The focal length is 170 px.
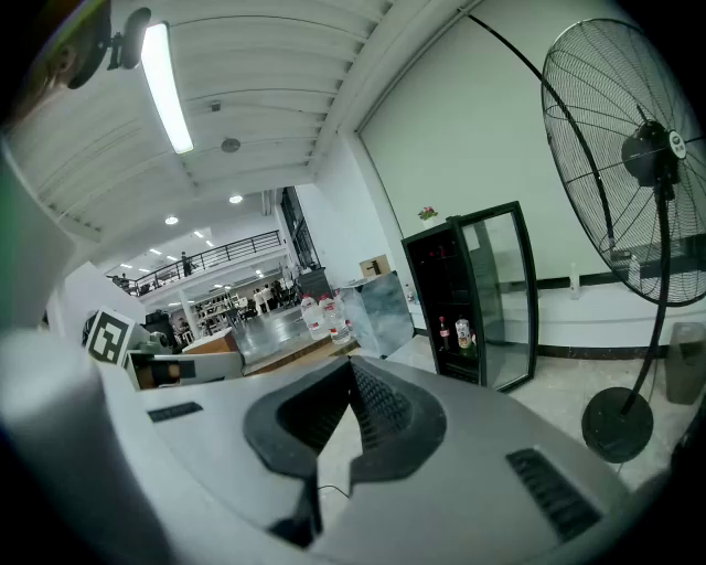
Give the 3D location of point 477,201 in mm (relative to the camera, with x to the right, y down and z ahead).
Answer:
(936, -579, 1019)

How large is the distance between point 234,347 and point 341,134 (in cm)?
302.8

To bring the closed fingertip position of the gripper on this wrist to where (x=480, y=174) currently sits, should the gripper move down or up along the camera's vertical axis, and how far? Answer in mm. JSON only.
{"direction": "up", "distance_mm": 800}

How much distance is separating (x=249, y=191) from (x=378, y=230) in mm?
2122

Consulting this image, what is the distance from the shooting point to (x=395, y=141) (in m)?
1.38

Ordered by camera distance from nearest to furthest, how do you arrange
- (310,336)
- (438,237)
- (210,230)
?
(438,237) → (310,336) → (210,230)

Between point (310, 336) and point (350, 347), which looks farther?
point (310, 336)

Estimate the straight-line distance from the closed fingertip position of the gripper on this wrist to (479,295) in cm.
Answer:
80.8

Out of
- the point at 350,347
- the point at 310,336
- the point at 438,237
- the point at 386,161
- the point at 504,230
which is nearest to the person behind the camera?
the point at 504,230

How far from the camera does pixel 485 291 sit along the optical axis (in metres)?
0.67

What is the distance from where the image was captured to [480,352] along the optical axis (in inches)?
26.39

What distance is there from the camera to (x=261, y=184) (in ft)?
7.44

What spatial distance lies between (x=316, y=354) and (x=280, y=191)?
21.406 ft

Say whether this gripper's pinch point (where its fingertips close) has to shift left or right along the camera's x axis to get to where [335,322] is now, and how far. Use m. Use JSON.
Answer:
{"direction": "left", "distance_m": 0.214}

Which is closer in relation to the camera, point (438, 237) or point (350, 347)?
point (438, 237)

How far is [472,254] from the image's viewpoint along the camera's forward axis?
0.64 m

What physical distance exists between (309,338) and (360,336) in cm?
89.6

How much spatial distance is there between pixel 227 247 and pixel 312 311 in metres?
6.34

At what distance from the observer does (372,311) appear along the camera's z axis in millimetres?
1594

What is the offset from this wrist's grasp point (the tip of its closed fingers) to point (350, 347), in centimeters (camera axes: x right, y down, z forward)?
(-3.1, 82.4, 190.7)

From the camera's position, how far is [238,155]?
164.8 centimetres

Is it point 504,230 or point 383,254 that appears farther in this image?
point 383,254

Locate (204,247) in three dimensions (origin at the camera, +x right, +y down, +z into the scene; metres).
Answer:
(-6.093, -1.241, 5.416)

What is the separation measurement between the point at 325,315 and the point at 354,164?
1.89 m

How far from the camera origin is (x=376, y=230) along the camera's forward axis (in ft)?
6.01

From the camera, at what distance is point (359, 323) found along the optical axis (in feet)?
5.92

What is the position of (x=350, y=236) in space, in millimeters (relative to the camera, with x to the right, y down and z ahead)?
(-43, -597, 2354)
